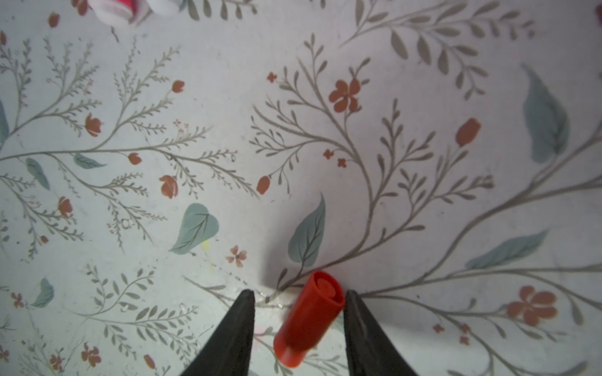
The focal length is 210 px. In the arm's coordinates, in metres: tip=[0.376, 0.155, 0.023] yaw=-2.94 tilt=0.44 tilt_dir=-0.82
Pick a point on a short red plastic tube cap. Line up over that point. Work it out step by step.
Short red plastic tube cap: at (308, 320)
Going straight down, the gripper lands at: (296, 302)
Gap right in the picture ≈ 0.007 m
Gap up in the picture ≈ -0.002 m
Picture right, in the arm's axes = (cos(yaw), sin(yaw)) = (cos(-2.94), sin(-2.94)) = (-0.980, -0.200)
Picture up, in the arm's axes = (-sin(yaw), cos(yaw)) = (0.200, -0.980)
Move = gap right · picture right + gap up · picture up = 0.007 · (-0.980, -0.200) + (-0.002) · (0.200, -0.980) = (-0.007, 0.001) m
Goal = tip + move = (0.376, 0.155) + (-0.007, 0.001) = (0.369, 0.156) m
Distance to move = √((-0.007)² + 0.001²) = 0.007 m
Lined up before moving (within 0.02 m)? 0.007 < 0.02, so yes
